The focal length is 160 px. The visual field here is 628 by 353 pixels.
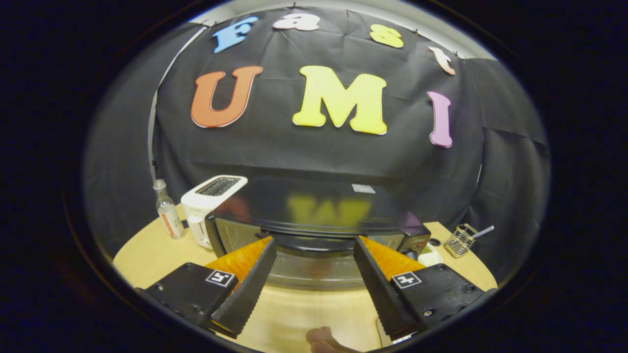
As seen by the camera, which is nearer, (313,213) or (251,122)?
(313,213)

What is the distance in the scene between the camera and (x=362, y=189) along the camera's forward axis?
1.158ft

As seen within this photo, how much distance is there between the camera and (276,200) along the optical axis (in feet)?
0.84

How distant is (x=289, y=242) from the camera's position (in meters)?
0.16

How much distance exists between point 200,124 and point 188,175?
0.25m

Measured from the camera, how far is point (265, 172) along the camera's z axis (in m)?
0.55

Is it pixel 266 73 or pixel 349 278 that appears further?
pixel 266 73

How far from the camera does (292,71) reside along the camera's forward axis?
46.8cm

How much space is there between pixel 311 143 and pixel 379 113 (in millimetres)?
297

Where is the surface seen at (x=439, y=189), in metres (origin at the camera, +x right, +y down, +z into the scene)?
(0.608, 0.059, 0.616)

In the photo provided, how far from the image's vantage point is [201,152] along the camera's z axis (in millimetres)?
497

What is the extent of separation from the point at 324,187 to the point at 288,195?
0.315ft

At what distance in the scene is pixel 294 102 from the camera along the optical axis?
19.79 inches

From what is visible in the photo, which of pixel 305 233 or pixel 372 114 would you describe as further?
pixel 372 114

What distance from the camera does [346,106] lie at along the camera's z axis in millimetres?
519

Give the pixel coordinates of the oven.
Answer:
(314,210)

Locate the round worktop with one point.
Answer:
(146, 255)

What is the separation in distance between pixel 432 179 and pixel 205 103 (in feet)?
3.52

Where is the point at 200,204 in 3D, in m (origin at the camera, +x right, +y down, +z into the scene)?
(-0.245, 0.061, 0.257)
